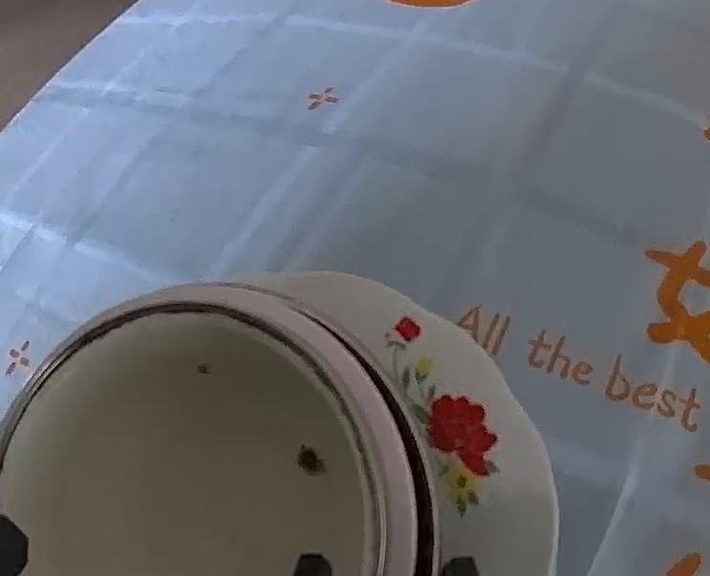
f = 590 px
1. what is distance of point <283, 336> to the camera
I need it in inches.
Around 5.4 in.
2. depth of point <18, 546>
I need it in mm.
121 mm, roughly.
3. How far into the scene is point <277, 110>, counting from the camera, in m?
0.334 m.
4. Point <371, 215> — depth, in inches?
The camera is 10.7 in from point <371, 215>.
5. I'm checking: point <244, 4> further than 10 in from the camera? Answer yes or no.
yes
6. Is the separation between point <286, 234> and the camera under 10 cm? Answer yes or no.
no
